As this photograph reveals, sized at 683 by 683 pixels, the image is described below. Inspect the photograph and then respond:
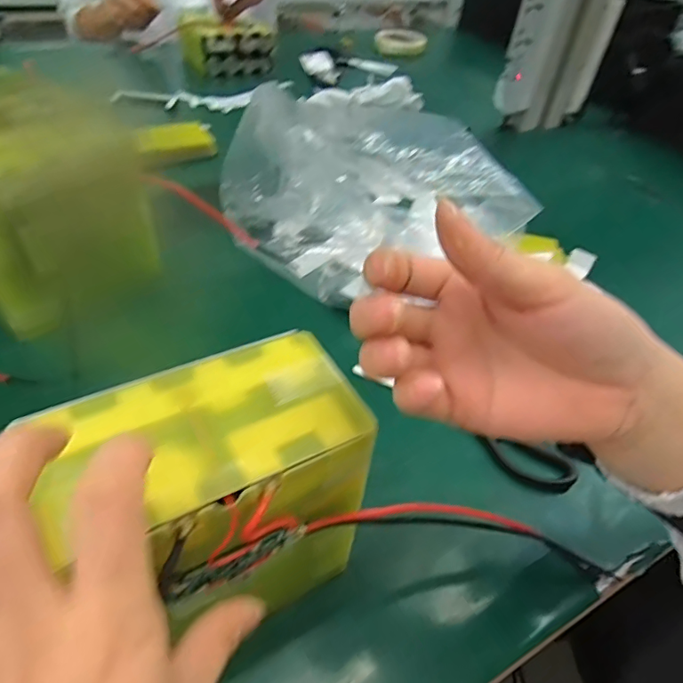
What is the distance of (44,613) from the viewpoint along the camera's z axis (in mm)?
127

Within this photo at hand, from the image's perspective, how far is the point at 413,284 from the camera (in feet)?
0.67

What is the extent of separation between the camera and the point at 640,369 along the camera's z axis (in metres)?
0.19

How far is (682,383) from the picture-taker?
199mm

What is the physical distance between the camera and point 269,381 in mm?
230

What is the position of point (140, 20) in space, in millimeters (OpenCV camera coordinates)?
(-377, -600, 938)

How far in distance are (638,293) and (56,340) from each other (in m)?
0.89

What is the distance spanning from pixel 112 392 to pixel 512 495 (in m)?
0.29

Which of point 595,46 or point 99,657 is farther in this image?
point 595,46

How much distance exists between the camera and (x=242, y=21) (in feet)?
2.98

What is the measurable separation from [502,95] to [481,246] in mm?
768

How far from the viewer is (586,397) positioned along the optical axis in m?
0.19

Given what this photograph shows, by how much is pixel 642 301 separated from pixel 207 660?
924 mm

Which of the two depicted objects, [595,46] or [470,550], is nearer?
[470,550]

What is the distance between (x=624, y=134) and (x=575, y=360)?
2.983 feet

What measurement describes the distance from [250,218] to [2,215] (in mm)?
253

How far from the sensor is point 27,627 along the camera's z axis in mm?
125

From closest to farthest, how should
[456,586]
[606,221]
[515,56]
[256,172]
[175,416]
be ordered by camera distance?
1. [175,416]
2. [456,586]
3. [256,172]
4. [515,56]
5. [606,221]

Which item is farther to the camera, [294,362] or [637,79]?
[637,79]

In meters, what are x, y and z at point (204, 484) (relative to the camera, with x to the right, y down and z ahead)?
(-0.052, 0.054, 0.191)

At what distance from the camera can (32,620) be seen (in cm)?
12.6

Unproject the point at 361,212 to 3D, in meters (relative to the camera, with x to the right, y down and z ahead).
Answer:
(0.022, -0.139, 0.540)

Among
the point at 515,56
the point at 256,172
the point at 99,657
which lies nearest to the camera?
the point at 99,657
